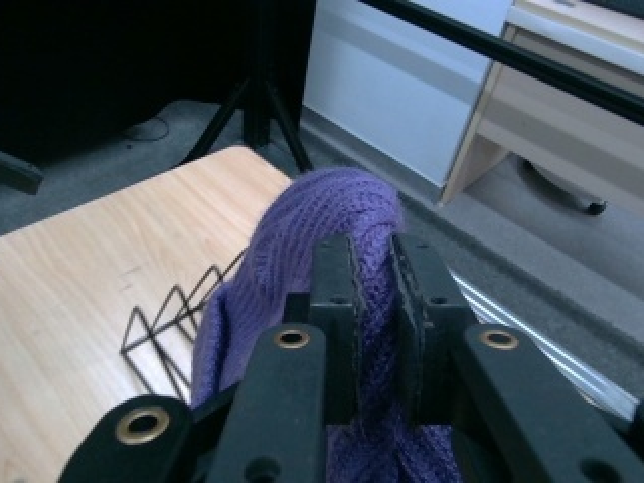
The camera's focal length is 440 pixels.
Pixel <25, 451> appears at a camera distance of 15.3 inches.
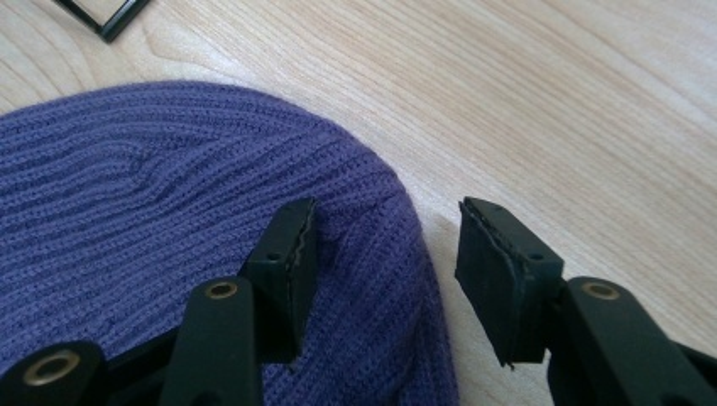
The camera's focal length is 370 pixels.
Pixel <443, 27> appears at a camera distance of 5.4 inches.
